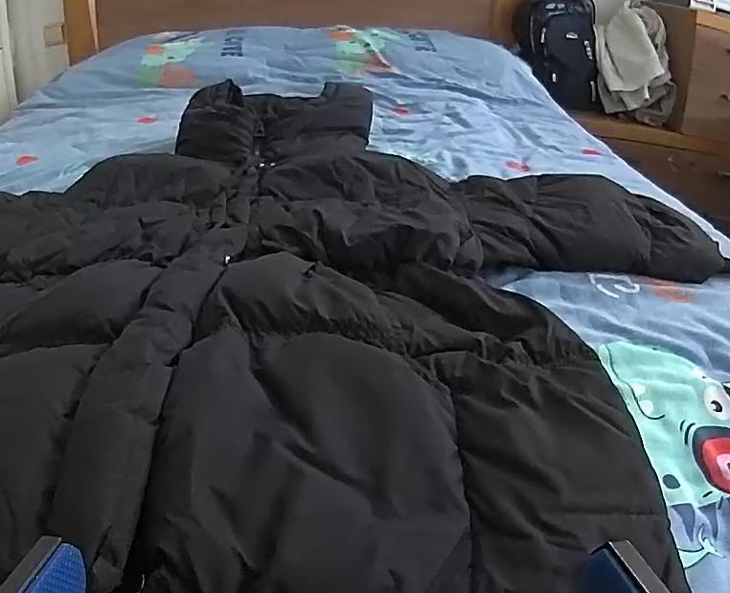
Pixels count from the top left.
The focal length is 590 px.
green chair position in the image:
Green chair not visible
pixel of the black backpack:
[560, 29]
